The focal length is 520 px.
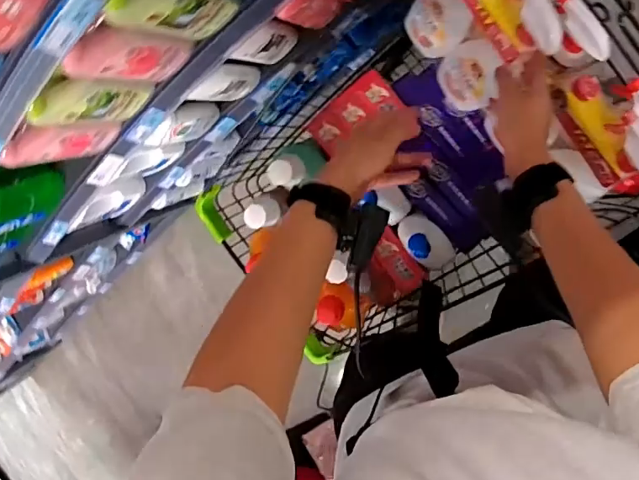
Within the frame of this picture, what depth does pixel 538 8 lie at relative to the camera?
1.568 feet

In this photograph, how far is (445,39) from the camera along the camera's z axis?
26.96 inches

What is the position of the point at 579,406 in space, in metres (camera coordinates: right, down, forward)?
(0.258, 0.175, 0.462)

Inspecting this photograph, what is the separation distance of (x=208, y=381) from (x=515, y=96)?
39.5 cm

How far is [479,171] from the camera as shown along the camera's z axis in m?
0.84

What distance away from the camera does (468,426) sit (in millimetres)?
352

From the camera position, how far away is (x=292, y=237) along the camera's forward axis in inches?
18.25

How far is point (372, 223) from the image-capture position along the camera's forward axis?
0.53 metres

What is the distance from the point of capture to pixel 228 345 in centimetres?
39.8

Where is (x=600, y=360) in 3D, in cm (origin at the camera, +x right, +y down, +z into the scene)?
(23.5, 10.7, 38.6)

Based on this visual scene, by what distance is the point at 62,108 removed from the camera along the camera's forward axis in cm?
63.1

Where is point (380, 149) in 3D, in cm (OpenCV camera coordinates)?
(6.2, -9.2, 52.4)

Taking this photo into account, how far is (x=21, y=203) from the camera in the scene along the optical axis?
812mm
